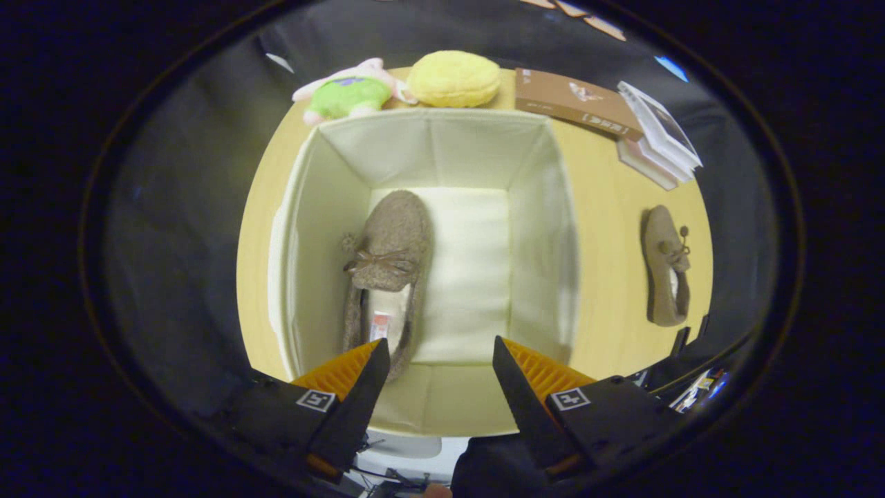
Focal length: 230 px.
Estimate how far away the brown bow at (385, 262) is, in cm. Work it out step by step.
Actual size ≈ 6.1 cm
Edge pixels: (348, 262), (411, 262)
Size in the image = 411 - 348 = 63 px
Depth = focal length · actual size / size in the image = 230 · 6.1 / 63 = 22.3 cm
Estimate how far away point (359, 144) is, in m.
0.169
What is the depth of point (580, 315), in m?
0.286
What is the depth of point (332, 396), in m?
0.064
